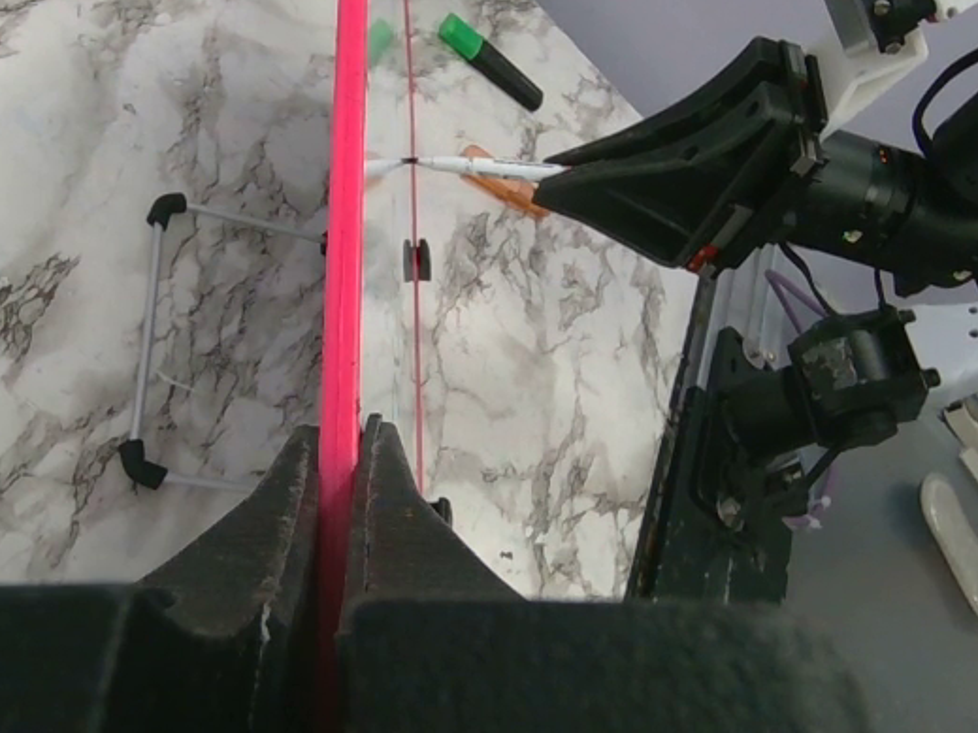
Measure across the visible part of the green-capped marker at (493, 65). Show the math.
Actual size: about 10.5 cm
Edges: (444, 22), (539, 105)
Apparent size = sqrt((539 - 444)^2 + (105 - 22)^2) = 126 px
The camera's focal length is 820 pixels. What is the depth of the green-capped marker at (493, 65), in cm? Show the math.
Depth = focal length * actual size / apparent size = 820 * 10.5 / 126 = 68.3 cm
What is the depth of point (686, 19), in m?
0.761
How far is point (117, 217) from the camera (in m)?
0.411
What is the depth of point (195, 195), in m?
0.445
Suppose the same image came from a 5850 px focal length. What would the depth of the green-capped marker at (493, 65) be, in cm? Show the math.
Depth = focal length * actual size / apparent size = 5850 * 10.5 / 126 = 487.5 cm
